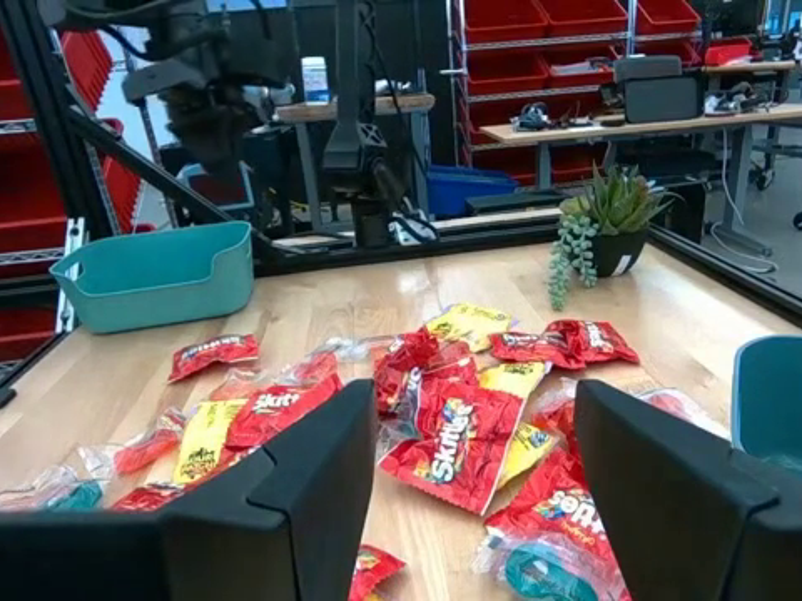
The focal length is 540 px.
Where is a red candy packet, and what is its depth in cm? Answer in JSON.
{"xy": [229, 349], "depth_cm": 50.9}
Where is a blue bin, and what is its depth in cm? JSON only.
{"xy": [147, 291], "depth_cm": 57.9}
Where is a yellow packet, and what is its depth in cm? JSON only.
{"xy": [211, 423], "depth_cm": 38.8}
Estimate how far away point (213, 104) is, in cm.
47.1
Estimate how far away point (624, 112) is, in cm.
255.0
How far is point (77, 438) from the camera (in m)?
0.412
